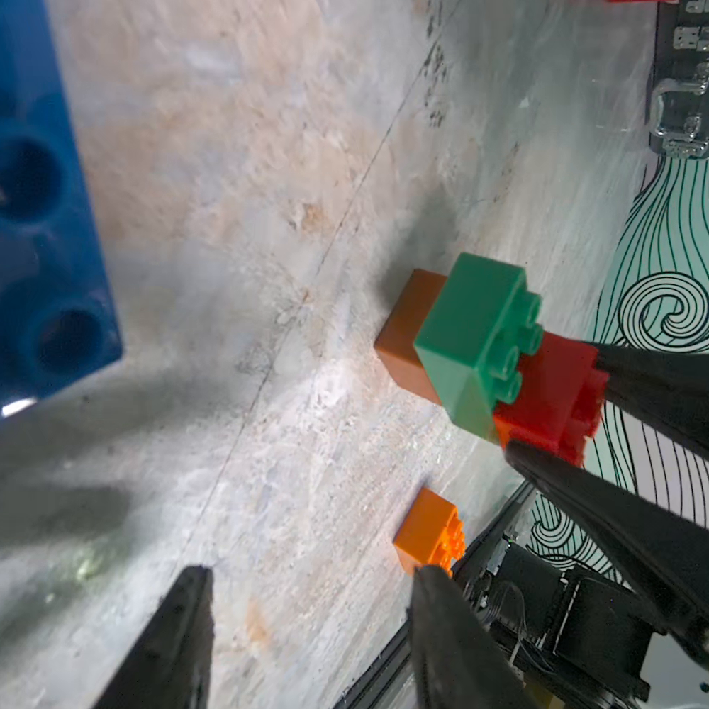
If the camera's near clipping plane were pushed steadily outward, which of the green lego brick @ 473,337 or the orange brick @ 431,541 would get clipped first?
the green lego brick
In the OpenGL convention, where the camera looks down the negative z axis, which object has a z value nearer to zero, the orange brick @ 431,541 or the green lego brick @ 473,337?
the green lego brick
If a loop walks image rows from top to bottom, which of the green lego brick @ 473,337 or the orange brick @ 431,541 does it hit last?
the orange brick
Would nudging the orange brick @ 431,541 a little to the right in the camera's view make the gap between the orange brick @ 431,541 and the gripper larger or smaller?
larger
